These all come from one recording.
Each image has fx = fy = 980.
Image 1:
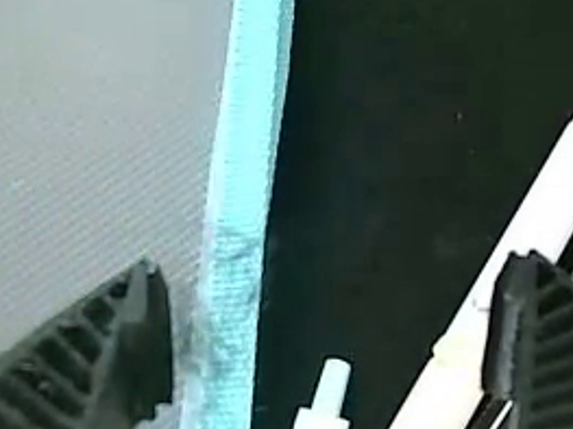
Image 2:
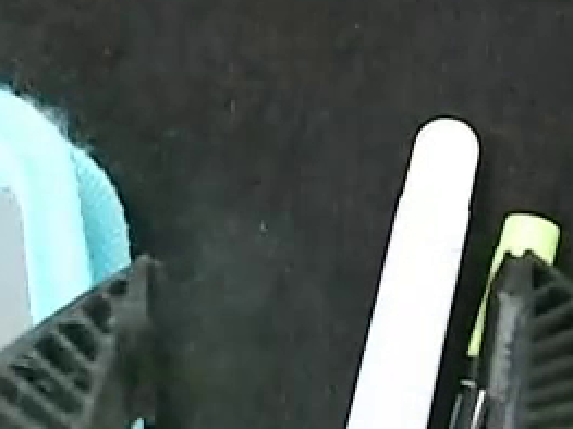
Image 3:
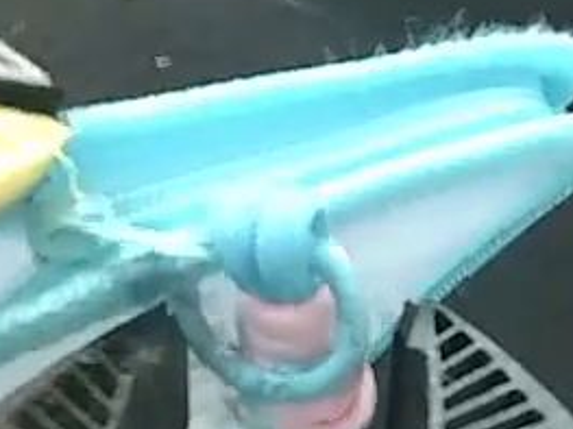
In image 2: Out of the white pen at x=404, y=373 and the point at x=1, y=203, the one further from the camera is the point at x=1, y=203.
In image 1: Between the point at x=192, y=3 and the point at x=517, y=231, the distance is 8.7 cm.
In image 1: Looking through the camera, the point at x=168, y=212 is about 16.9 cm away.
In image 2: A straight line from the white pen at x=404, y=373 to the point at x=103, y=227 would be 6.1 cm long.
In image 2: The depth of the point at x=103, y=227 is 18.0 cm.
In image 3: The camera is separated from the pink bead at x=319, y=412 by 13.3 cm.
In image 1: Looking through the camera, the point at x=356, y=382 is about 20.7 cm away.
